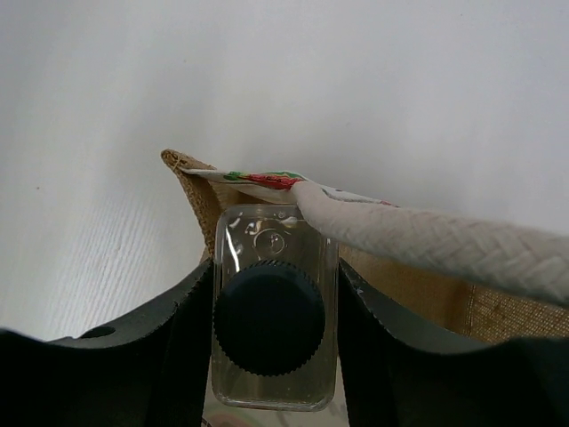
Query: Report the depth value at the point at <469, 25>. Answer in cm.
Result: Roughly 29.9 centimeters.
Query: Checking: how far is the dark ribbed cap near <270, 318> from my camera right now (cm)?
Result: Roughly 10.1 centimeters.
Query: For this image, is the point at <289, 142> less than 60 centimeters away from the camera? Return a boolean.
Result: True
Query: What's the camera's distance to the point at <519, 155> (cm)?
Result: Roughly 29.3 centimeters.
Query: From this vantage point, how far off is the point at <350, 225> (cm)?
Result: Roughly 8.7 centimeters.
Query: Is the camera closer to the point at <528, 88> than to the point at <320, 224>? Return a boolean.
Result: False
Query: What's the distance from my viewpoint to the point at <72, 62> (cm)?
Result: Roughly 29.5 centimeters.
